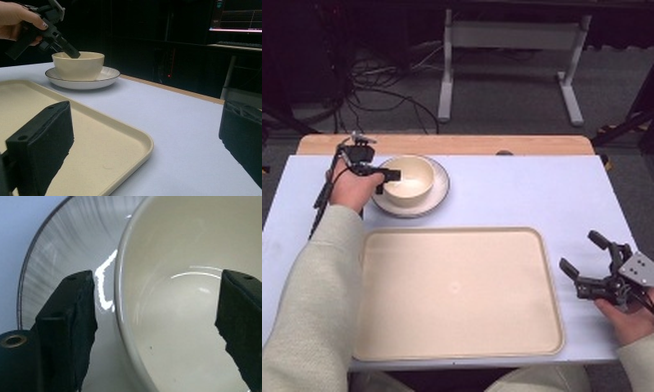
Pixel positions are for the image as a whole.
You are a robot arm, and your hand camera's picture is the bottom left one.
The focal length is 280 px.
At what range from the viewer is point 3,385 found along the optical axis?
57 mm

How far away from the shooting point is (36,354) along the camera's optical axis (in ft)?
0.216

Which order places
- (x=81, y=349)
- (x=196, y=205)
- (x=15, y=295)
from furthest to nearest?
(x=15, y=295), (x=196, y=205), (x=81, y=349)

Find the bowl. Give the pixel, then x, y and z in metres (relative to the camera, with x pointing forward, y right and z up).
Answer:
[177, 333], at (0.160, 0.028, -0.023)

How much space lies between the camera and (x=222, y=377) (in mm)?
155

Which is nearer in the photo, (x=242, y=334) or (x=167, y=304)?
(x=242, y=334)

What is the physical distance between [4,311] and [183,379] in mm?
102

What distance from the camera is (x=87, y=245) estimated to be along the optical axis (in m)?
0.157

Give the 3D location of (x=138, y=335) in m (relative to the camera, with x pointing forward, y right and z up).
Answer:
(0.154, 0.004, -0.024)

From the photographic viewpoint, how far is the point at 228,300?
9.9 centimetres

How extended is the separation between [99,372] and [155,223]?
3.04 inches

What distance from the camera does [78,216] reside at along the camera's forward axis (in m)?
0.151

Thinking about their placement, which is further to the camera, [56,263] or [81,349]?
[56,263]

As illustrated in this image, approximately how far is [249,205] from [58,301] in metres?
0.101

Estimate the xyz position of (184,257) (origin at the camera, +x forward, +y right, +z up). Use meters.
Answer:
(0.158, 0.031, 0.021)

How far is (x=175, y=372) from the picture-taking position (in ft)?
0.492

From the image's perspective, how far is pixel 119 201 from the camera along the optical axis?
165 mm

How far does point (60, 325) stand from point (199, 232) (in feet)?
0.319
